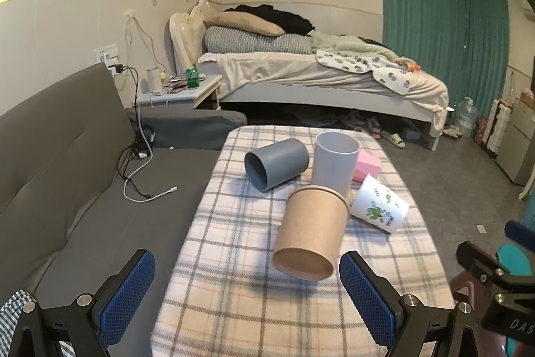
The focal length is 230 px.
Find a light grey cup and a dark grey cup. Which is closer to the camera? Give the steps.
Light grey cup: at (334, 162), depth ≈ 30.7 cm
Dark grey cup: at (275, 163), depth ≈ 36.4 cm
Comparison: 30.7 < 36.4
Answer: light grey cup
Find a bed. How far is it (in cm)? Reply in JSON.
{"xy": [309, 82], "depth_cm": 138.2}
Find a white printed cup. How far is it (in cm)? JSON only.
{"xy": [378, 203], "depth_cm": 28.1}
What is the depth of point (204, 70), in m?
1.45
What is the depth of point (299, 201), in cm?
26.5
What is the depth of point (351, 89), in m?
1.34
